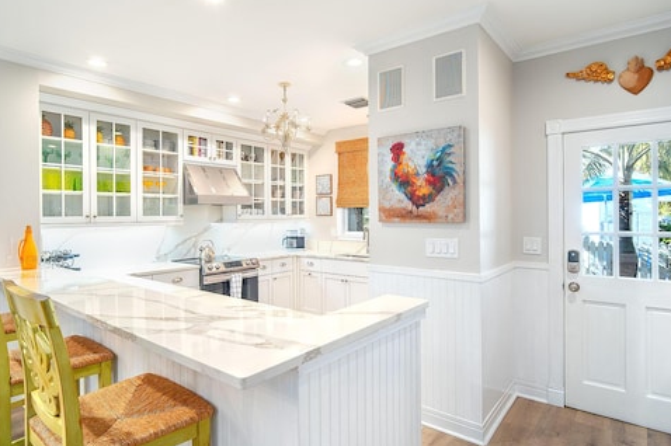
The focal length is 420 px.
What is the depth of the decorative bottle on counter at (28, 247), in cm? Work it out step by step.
Endpoints: (26, 225), (31, 270)
Actual span ≈ 32.2 cm
Span in the image = √((31 − 26)² + (270 − 225)²) = 45 px
Depth = focal length × actual span ÷ span in the image = 420 × 32.2 ÷ 45 = 300.5 cm
